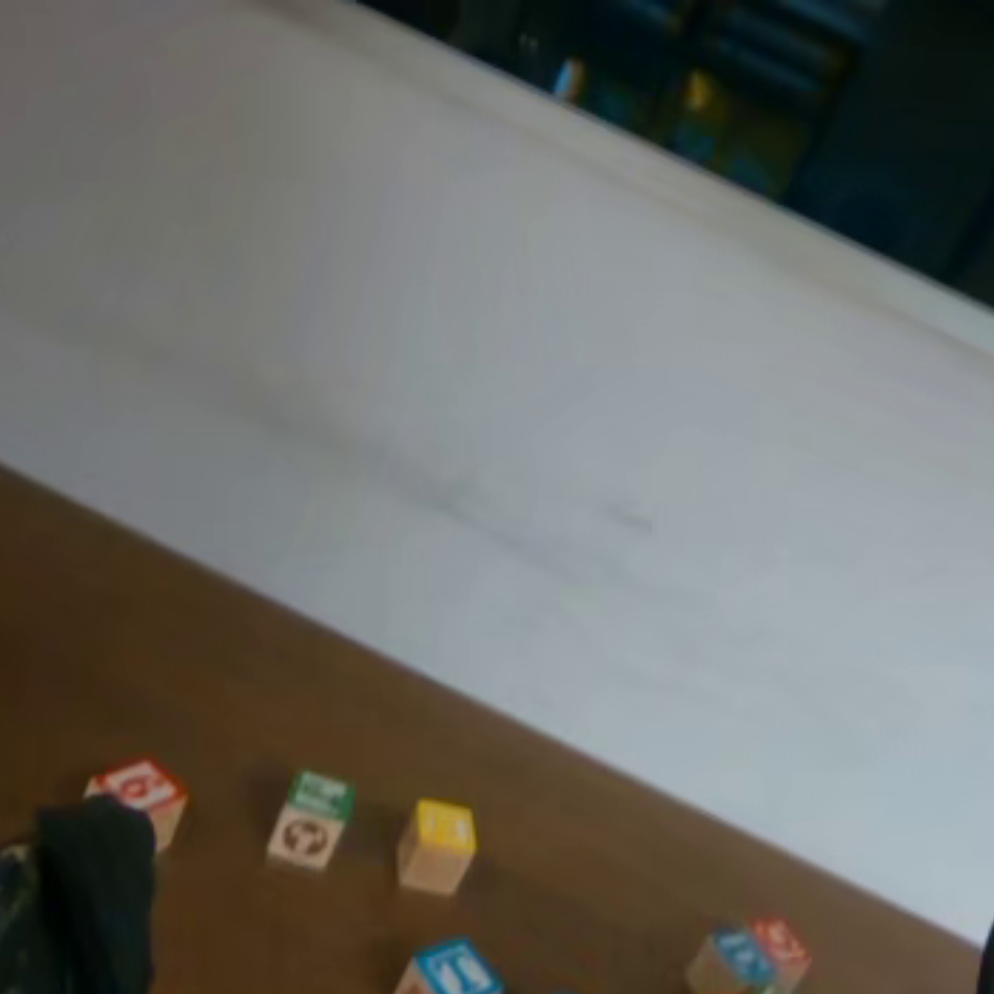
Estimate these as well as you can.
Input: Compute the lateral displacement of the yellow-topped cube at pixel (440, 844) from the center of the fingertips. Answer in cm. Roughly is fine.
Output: left by 8 cm
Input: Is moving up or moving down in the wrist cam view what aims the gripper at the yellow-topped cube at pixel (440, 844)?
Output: down
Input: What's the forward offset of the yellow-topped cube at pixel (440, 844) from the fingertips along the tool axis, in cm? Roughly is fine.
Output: 27 cm
